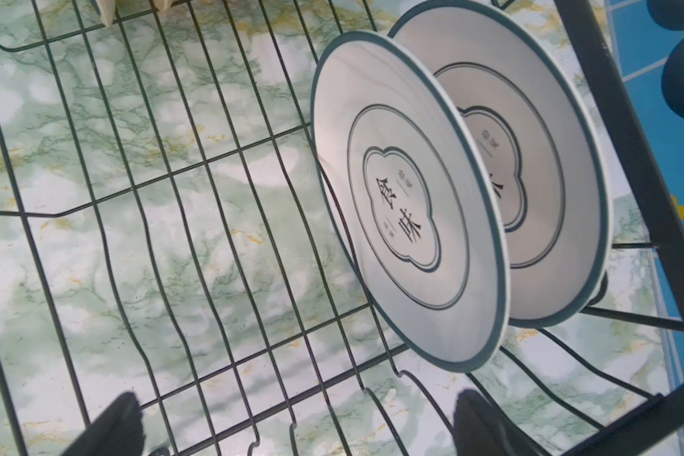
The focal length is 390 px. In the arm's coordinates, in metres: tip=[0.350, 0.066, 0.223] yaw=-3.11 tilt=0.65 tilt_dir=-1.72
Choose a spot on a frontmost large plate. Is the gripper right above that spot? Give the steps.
Frontmost large plate: pixel (415, 222)
Going straight down, the gripper lands at: (252, 311)
Error right in the picture: about 0.078 m
Error up in the picture: about 0.054 m
Picture right, in the arm's axes = (cos(yaw), sin(yaw)) = (cos(-3.11), sin(-3.11)) = (-1.000, -0.032)
Picture up, in the arm's axes = (-sin(yaw), cos(yaw)) = (0.032, -1.000)
Move = error right * picture right + error up * picture up = 0.078 * (-1.000, -0.032) + 0.054 * (0.032, -1.000) = (-0.076, -0.056) m
Target = tip + move = (0.350, 0.066) + (-0.076, -0.056) = (0.274, 0.010) m
Length of the move = sqrt((-0.076)^2 + (-0.056)^2) = 0.094 m
Lined up (within 0.02 m)? 0.094 >= 0.02, so no
